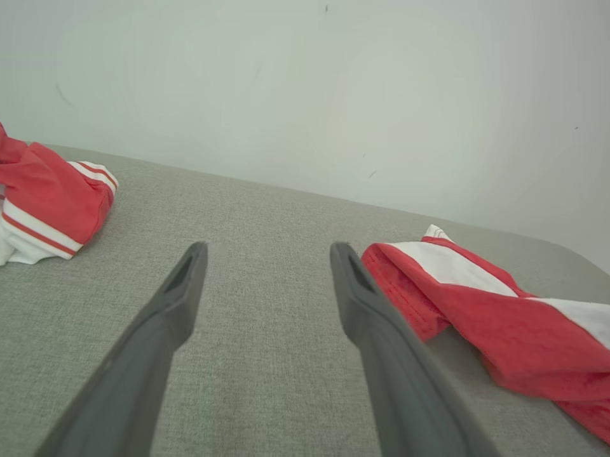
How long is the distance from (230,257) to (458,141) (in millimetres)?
538

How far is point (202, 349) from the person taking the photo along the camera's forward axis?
7.15 inches

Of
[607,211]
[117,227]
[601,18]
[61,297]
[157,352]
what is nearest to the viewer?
[157,352]

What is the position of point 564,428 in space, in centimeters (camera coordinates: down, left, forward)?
(13.8, -17.8, 23.0)

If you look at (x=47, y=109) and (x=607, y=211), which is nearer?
(x=47, y=109)

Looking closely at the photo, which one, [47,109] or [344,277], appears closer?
[344,277]

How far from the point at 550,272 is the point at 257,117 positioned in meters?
0.48

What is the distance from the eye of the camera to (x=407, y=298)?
25.5cm

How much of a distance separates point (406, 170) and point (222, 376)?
552 mm

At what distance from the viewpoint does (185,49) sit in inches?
17.56

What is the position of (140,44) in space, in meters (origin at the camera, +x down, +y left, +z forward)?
(-0.278, 0.246, 0.429)

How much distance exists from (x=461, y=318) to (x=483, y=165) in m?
0.52

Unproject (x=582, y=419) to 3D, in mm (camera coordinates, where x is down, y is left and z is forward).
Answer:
(133, -193, 233)

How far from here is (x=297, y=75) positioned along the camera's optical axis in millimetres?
499

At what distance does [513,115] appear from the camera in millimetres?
612

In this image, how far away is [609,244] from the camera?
2.794 feet

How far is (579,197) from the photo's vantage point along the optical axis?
29.51 inches

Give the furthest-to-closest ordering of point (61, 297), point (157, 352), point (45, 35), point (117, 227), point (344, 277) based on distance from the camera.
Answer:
point (45, 35)
point (117, 227)
point (61, 297)
point (344, 277)
point (157, 352)

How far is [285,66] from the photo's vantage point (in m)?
0.49

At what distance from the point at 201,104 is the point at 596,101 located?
73.9 cm

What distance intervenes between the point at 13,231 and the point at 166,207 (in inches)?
4.90

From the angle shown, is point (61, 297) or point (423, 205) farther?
point (423, 205)

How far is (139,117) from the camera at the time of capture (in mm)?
480
